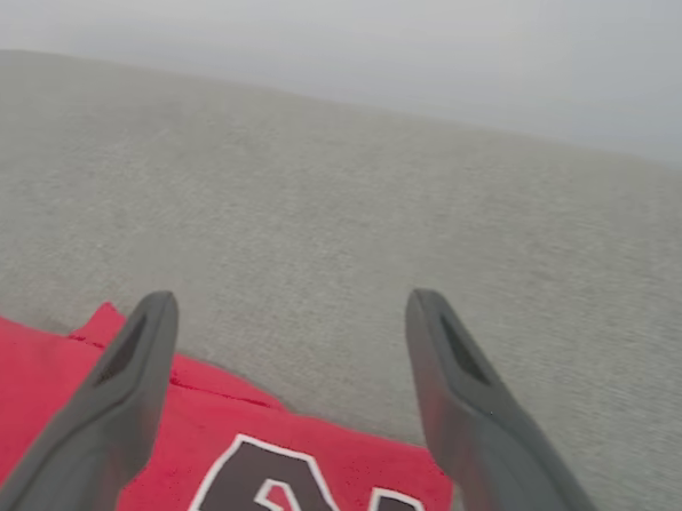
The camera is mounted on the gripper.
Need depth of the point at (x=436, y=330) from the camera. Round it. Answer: Around 4 inches.
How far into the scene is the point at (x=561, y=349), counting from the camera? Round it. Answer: Around 11 inches.
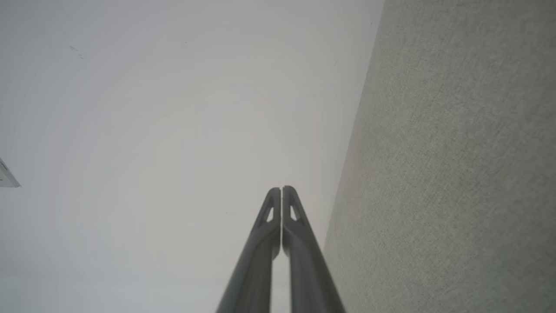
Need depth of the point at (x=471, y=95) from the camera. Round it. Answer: Around 6 inches.
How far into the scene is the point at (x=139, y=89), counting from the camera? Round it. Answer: Around 18 inches.
